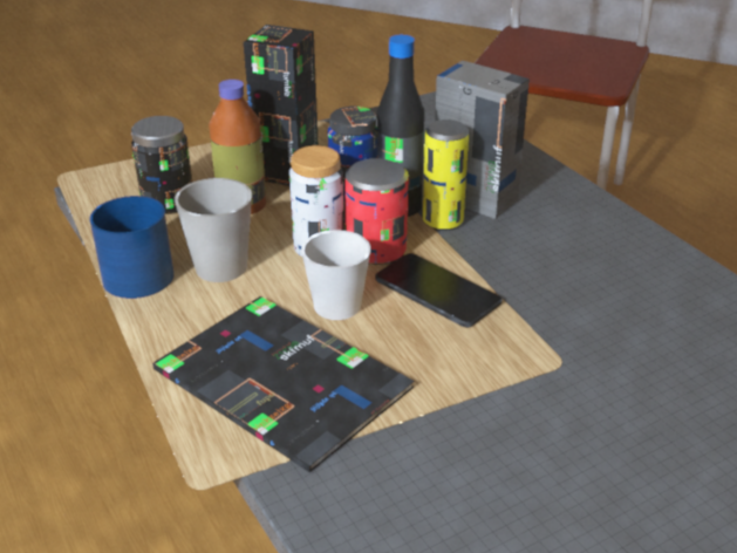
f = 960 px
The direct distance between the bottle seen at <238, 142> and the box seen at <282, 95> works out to 10 cm.
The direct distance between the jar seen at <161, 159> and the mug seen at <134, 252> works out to 18 cm.
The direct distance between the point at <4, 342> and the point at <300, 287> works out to 153 cm.
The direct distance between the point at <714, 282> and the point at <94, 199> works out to 80 cm.
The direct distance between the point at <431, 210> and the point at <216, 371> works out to 37 cm.
